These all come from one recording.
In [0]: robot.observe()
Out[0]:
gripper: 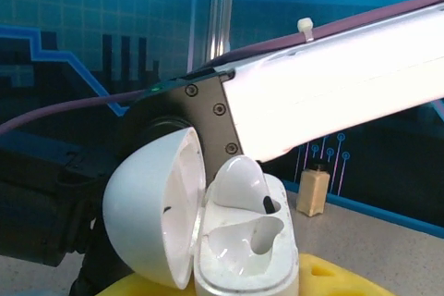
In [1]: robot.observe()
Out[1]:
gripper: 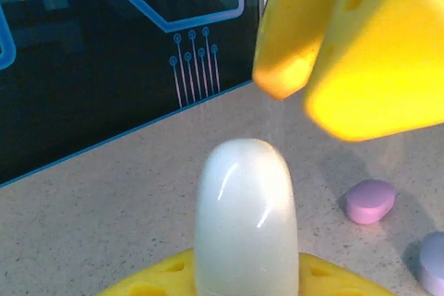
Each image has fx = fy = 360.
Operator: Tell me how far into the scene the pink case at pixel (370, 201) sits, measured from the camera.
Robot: approximately 36.4 cm
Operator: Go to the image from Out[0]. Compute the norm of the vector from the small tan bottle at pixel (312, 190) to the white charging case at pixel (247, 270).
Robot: approximately 61.8 cm
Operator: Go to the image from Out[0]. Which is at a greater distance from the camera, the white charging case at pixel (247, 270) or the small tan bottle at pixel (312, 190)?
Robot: the small tan bottle
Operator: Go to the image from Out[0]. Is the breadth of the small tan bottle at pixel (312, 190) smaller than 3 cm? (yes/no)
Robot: no
